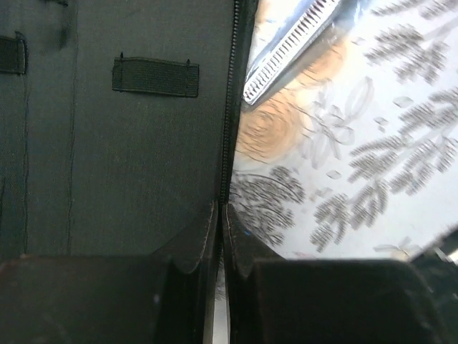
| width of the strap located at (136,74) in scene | 16 mm. |
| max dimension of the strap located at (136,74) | 44 mm. |
